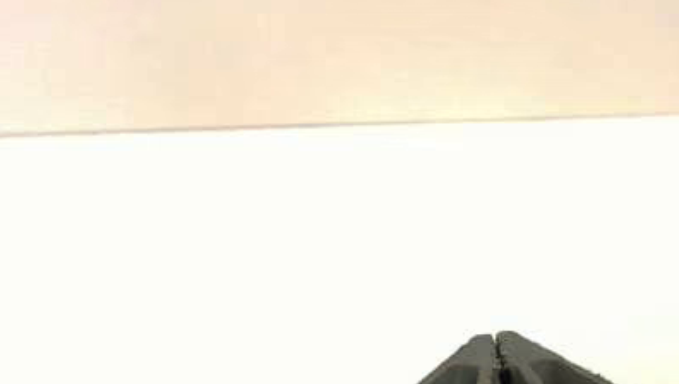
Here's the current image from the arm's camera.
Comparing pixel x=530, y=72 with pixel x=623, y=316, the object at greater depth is pixel x=530, y=72.
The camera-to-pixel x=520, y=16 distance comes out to 54.1 centimeters.
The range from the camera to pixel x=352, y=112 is 57.5 centimeters.
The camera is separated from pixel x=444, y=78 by 57.2 centimeters.
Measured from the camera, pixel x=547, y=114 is 63.5 centimeters away.
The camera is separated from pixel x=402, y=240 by 52.2 centimeters.
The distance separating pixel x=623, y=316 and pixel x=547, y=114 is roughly 20.2 centimeters.
